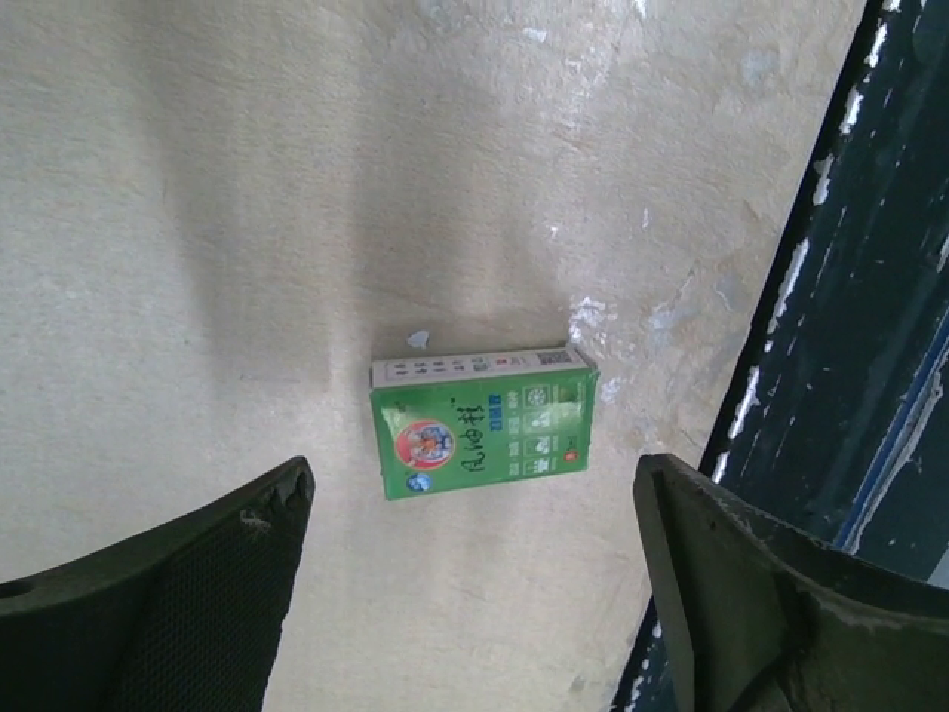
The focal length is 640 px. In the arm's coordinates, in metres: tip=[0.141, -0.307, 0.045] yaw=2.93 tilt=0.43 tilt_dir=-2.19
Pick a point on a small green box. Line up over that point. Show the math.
Small green box: at (481, 414)
Going straight down, the gripper lands at: (476, 431)
Gap right in the image ≈ 0.001 m
Gap up in the image ≈ 0.004 m
Image right, in the arm's axes = (cos(yaw), sin(yaw)) = (cos(2.93), sin(2.93)) = (-0.978, 0.210)
Image up, in the arm's axes = (-sin(yaw), cos(yaw)) = (-0.210, -0.978)
Move = gap right × image right + gap up × image up = 0.001 × (-0.978, 0.210) + 0.004 × (-0.210, -0.978) = (-0.002, -0.004) m
Target = tip + move = (0.141, -0.307) + (-0.002, -0.004) = (0.139, -0.311) m
Distance to move = √((-0.002)² + (-0.004)²) = 0.004 m
Lined up already (within 0.02 m)? 0.004 < 0.02, so yes
